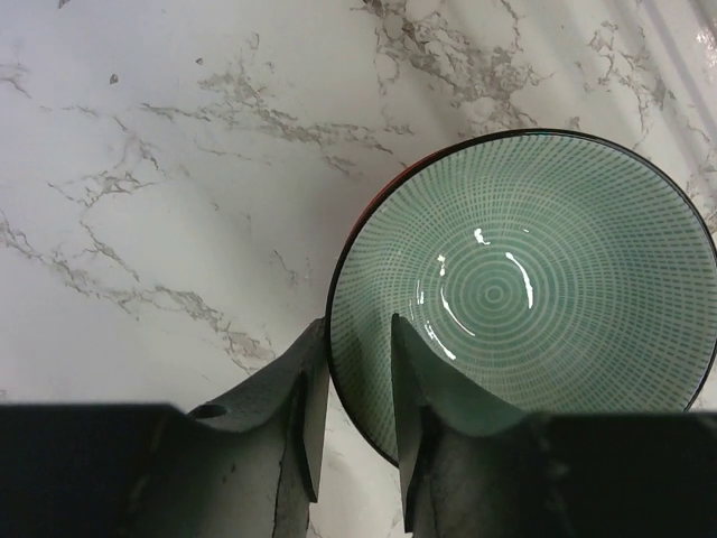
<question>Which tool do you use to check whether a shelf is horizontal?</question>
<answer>A spirit level</answer>
<question>Less than 4 inches from the camera: is that where the spot at pixel (148,110) is? Yes or no?</question>
<answer>no</answer>
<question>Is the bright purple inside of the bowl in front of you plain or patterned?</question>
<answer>It's pale green, not purple, and patterned.</answer>
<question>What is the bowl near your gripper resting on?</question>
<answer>The bowl is on a white surface with grey-brown marble veining.</answer>
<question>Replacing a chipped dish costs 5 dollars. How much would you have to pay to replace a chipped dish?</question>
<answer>5 dollars</answer>
<question>Depth order question: does the pale green bowl near (527,291) come after the spot at pixel (616,249) going away from the camera? Yes or no?</question>
<answer>yes</answer>
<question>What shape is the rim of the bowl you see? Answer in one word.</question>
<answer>Round</answer>
